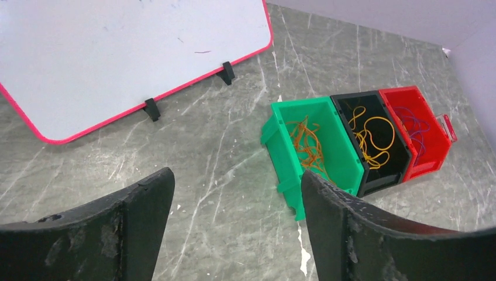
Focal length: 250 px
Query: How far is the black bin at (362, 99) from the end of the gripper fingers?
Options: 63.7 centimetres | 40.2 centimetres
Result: 40.2 centimetres
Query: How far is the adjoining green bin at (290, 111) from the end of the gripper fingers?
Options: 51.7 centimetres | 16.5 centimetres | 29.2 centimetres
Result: 29.2 centimetres
